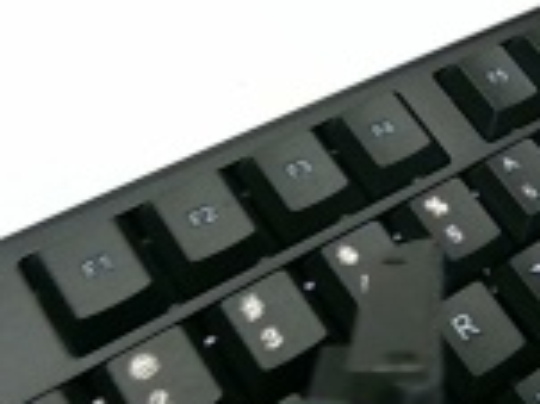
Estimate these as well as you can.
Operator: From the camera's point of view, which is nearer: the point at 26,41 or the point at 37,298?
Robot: the point at 37,298
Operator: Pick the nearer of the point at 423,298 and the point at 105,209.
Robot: the point at 423,298
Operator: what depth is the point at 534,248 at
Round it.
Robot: 14 cm
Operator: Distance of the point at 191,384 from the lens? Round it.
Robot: 12 cm
